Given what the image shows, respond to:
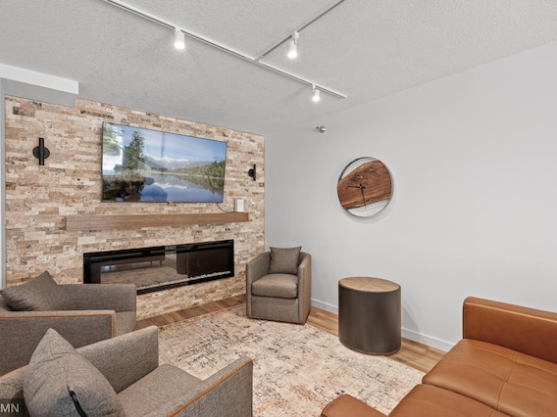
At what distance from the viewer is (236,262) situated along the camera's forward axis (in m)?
4.59

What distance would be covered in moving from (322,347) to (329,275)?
1.15 meters

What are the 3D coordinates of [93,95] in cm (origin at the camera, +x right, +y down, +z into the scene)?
(-200, -123, 308)

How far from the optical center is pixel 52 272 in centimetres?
303

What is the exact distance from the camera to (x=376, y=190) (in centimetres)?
342

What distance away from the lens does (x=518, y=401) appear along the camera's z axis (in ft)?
4.66

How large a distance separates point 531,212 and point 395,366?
1720 millimetres

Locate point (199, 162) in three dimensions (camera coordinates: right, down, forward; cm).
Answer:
(-112, -66, 408)

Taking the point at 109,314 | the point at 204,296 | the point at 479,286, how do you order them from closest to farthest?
1. the point at 109,314
2. the point at 479,286
3. the point at 204,296

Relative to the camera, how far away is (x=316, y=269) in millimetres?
4148

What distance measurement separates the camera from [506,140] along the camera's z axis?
100 inches

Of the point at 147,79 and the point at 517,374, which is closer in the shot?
the point at 517,374

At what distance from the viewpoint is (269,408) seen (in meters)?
2.06

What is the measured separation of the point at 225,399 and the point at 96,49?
2562 millimetres

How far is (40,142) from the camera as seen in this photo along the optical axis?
2.91 m

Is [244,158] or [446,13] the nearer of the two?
[446,13]

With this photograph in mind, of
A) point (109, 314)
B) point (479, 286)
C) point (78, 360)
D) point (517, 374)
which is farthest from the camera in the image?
point (479, 286)

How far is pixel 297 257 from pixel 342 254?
629 mm

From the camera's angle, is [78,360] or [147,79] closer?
[78,360]

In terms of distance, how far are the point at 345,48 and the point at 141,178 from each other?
107 inches

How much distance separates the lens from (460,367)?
1708 millimetres

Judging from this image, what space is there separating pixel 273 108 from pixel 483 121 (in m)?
2.19

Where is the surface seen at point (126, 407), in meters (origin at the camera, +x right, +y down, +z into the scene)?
(-0.72, 0.95, 1.36)
